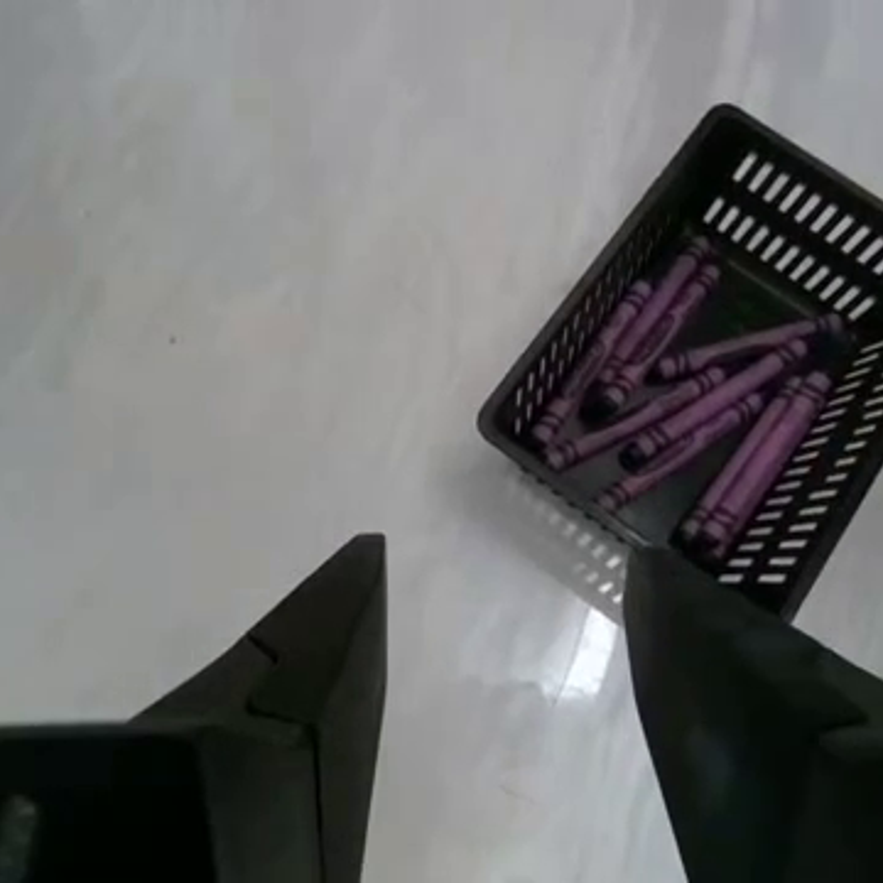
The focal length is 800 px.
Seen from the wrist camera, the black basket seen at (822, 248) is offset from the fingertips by 13.9 centimeters to the right.
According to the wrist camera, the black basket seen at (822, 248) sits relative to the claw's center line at 2.0 centimeters up.
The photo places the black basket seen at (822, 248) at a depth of 30.2 centimeters.
